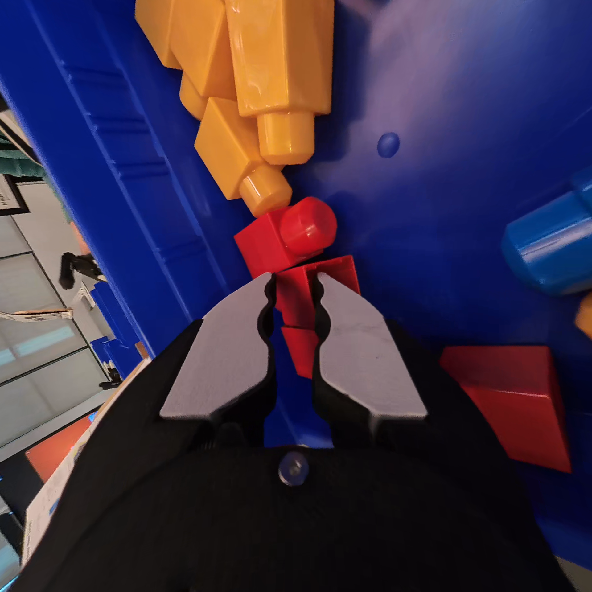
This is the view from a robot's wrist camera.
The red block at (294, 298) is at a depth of 13.3 cm.
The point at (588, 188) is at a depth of 6.5 cm.
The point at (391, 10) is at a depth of 9.2 cm.
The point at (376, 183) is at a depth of 11.9 cm.
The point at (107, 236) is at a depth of 11.9 cm.
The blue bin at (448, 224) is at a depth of 10.7 cm.
